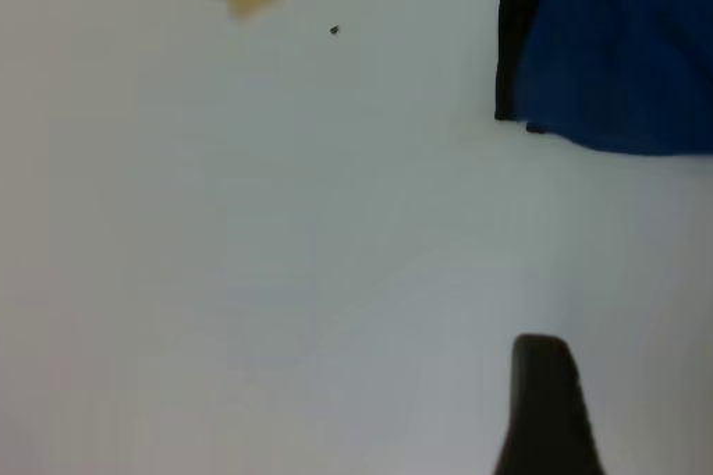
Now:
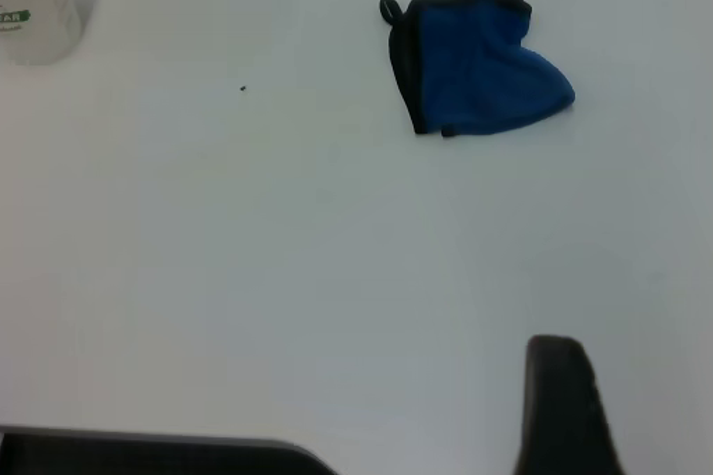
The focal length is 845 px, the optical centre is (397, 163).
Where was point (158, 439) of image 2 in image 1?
out of view
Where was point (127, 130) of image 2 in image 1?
[173, 80]
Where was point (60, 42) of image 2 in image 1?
out of view
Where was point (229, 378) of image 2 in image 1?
out of view
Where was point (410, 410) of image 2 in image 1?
out of view
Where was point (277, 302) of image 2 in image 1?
[364, 395]
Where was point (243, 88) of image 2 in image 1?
[339, 31]
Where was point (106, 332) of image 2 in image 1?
[139, 394]
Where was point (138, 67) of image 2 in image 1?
out of view
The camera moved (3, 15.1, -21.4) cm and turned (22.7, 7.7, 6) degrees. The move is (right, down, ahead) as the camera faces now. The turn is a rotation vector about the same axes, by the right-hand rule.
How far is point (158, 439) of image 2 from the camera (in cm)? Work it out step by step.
Same point in image 1: out of view, so can't triangulate
Depth ≈ 46.9 cm
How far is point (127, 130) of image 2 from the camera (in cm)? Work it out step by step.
Same point in image 1: (173, 80)
Lens distortion: small
With the camera's turn undone = (173, 80) rotated by (-22.7, -7.7, -6) degrees = (41, 461)
Disparity in y = 461 - 130 = 331 px
Pixels from centre = 461 - 163 = 298 px
Depth = (focal length · move down - pixels from centre · move ahead) / disparity = (845 · 15.1 - 298 · (-21.4)) / 331 = (12759.5 - (-6377.2)) / 331 = 19136.7 / 331 = 57.8 cm
